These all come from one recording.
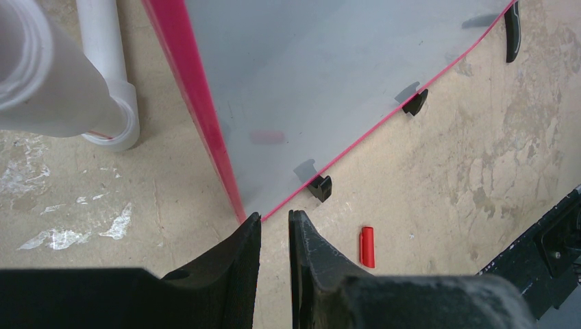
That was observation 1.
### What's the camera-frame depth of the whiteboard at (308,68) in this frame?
9.9 cm

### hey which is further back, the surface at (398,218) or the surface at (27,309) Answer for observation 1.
the surface at (398,218)

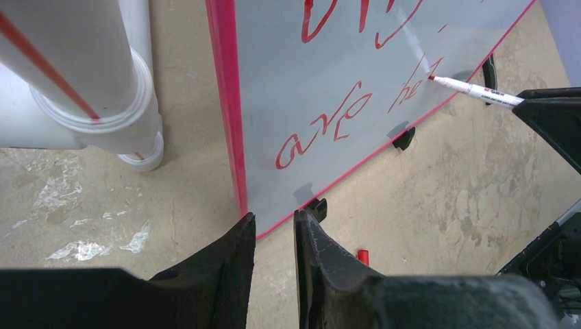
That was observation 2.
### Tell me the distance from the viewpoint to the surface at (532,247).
45.8 cm

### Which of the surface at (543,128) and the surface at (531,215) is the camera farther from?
the surface at (531,215)

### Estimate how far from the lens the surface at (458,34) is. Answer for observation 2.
20.2 cm

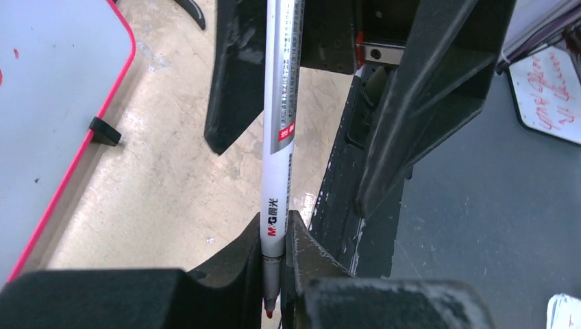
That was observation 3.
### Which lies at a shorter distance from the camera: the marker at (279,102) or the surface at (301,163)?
the marker at (279,102)

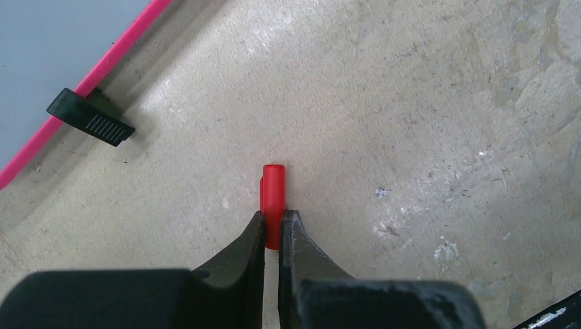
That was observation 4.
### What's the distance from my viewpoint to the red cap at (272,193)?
14.4 cm

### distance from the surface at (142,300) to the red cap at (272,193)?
11.2 cm

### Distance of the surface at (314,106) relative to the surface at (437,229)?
9.0 cm

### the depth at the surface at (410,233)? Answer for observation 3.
38.3 cm

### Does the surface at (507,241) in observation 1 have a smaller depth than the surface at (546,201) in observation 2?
yes

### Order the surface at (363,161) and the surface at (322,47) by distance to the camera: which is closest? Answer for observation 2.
the surface at (322,47)

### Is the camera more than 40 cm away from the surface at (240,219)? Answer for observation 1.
no

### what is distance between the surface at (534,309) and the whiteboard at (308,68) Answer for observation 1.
50.0 cm

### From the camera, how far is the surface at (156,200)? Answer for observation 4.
15.9 cm

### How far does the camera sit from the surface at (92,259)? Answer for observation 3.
26.1 cm

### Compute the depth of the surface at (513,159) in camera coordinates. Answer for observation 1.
41.2 cm

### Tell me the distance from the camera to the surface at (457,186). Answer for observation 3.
44.7 cm

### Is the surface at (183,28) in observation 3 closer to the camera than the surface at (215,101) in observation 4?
no

